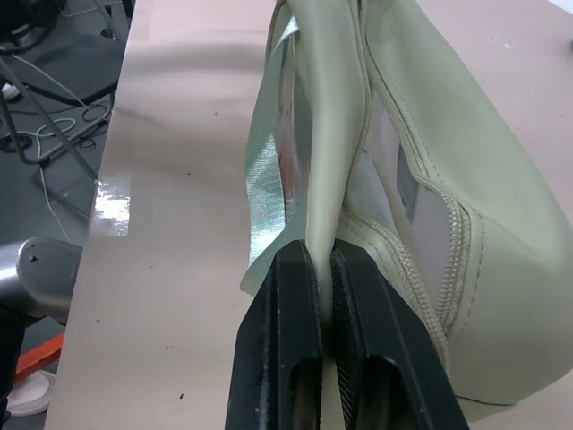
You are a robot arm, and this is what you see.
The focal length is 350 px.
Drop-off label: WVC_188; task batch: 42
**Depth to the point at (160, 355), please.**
It's roughly 218 mm from the lens.

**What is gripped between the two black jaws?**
Part of a pale green bag

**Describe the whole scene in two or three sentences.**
A black gripper is pinching part of a pale green bag with an open zipper above a light-coloured tabletop. A shiny silvery lining shows on one side of the bag, and a piece of clear tape is stuck near the table's left edge. Beyond the table, cables and metal frame parts are visible over a dark floor.

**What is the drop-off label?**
WVC_188

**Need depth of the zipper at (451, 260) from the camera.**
The depth is 93 mm.

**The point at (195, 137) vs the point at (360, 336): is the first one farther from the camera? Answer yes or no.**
Yes.

